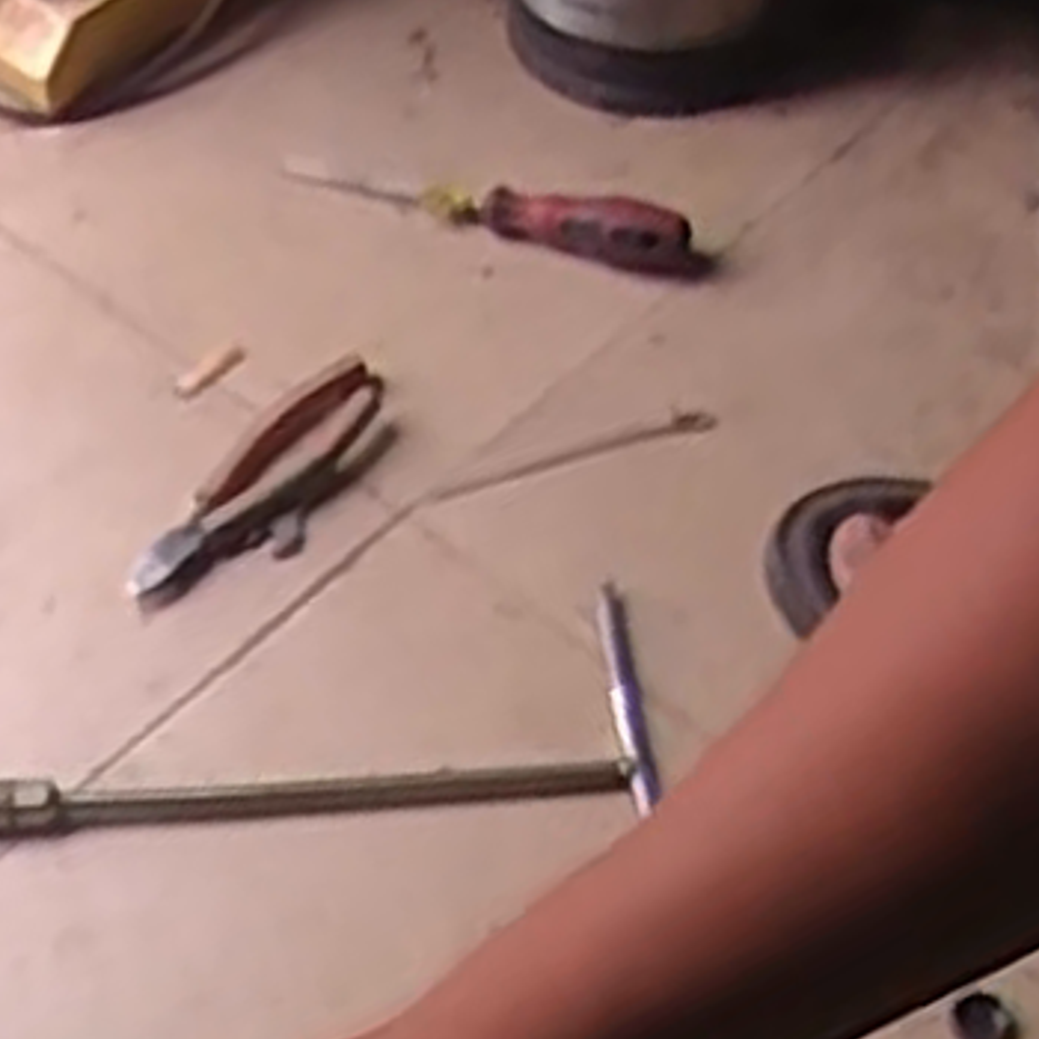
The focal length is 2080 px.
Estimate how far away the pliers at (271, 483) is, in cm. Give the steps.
Opposite edges: (371, 366), (144, 611)
Physical size across the view ≈ 15.2 cm
Size in pixels = sqrt((371 - 144)^2 + (611 - 366)^2) = 334 px
Depth = focal length * physical size / size in pixels = 2080 * 15.2 / 334 = 94.7 cm
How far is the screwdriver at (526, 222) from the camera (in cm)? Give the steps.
Opposite edges: (291, 165), (711, 268)
Physical size across the view ≈ 22.2 cm
Size in pixels = sqrt((711 - 291)^2 + (268 - 165)^2) = 432 px
Depth = focal length * physical size / size in pixels = 2080 * 22.2 / 432 = 106.9 cm
